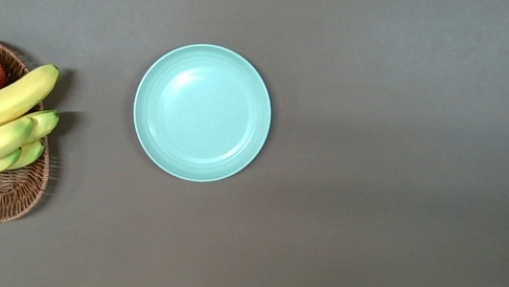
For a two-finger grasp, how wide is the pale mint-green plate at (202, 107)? Maybe 19.7 centimeters.
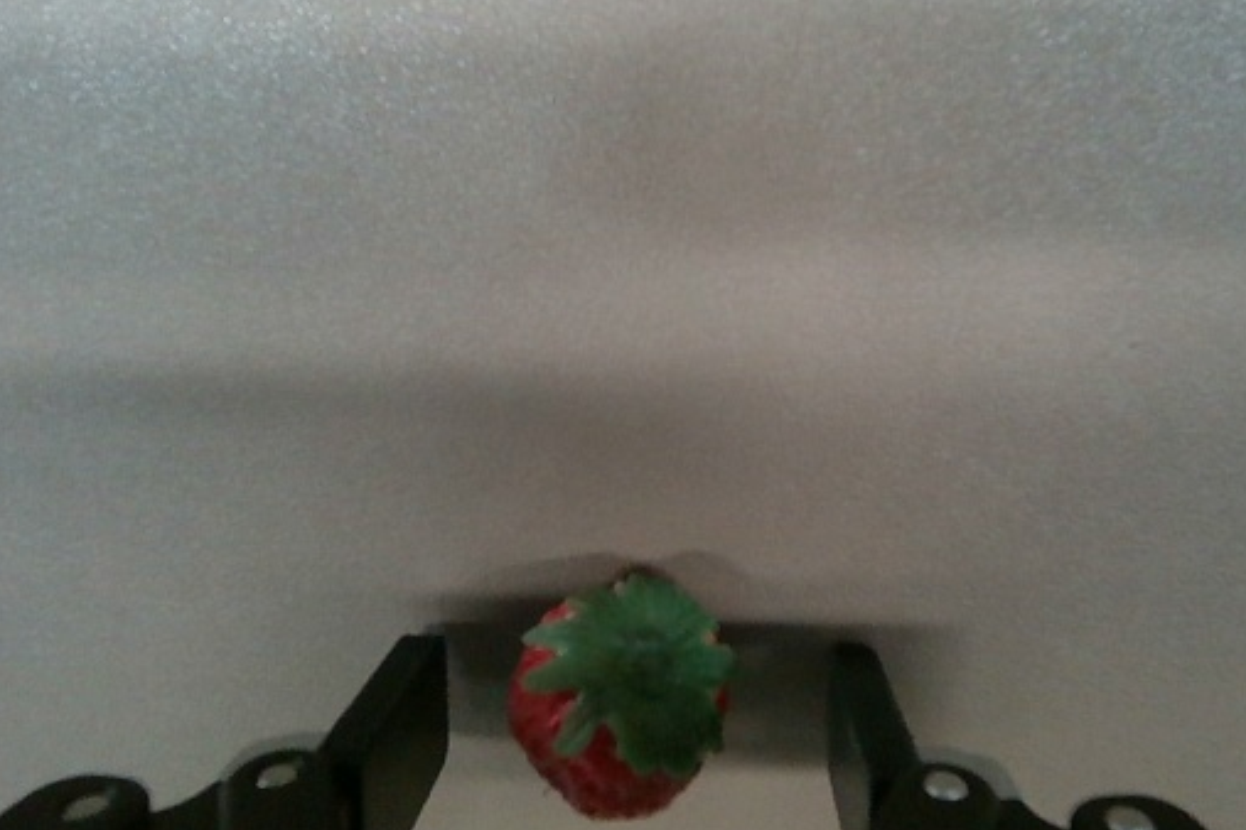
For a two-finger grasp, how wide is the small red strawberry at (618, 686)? Maybe 3.1 centimeters.
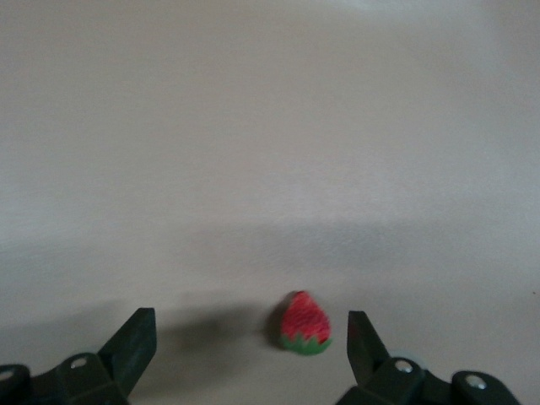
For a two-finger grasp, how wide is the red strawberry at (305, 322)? Maybe 2.8 centimeters.
